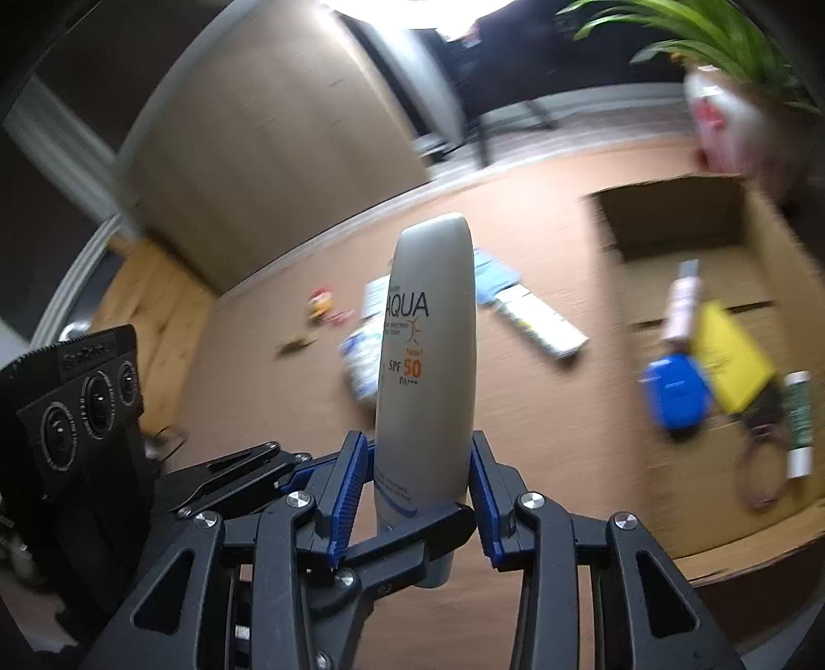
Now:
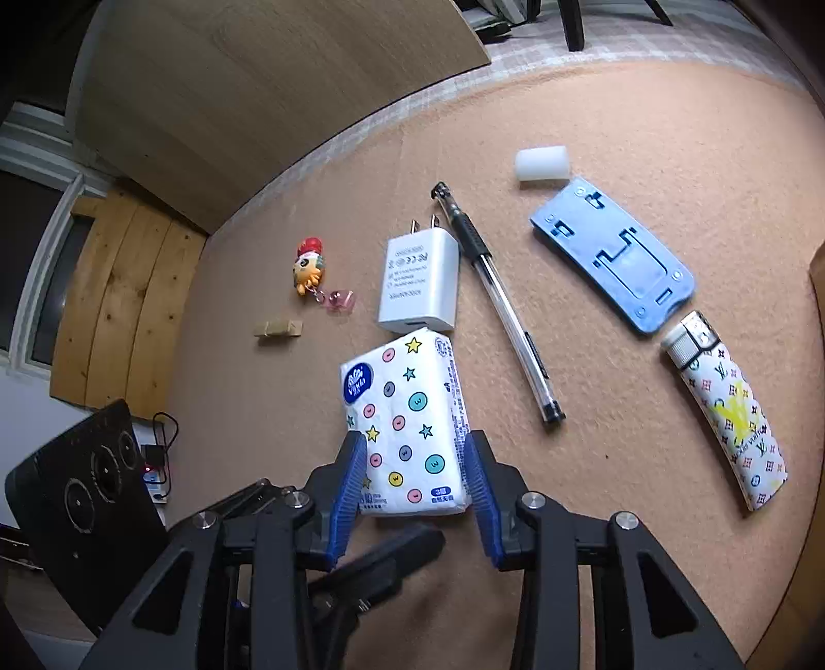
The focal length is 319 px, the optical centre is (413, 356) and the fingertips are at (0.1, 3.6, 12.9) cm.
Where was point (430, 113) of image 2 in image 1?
[396, 215]
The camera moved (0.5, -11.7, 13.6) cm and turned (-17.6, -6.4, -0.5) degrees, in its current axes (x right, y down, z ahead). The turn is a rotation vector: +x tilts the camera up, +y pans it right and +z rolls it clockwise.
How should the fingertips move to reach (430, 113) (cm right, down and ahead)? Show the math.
Same point in image 1: (396, 215)
Lens distortion: too large to triangulate
Depth ≈ 20.5 cm
Right of the camera ≈ 1.4 cm
Down from the camera ≈ -20.1 cm
From the fingertips = (right, down, depth) − fingertips = (1.4, -20.1, 20.5) − (0.1, 3.6, 12.9) = (1.3, -23.7, 7.6) cm
Between the fingers? no
